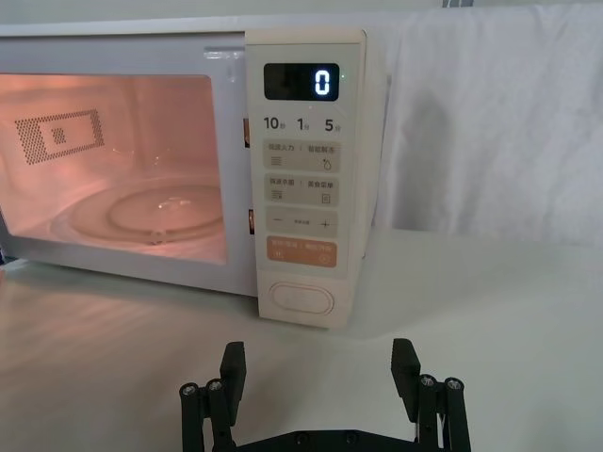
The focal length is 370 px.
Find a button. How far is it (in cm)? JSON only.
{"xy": [299, 298], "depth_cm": 32.4}
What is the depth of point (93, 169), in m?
0.55
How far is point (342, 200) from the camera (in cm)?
27.9
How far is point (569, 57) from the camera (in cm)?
49.8
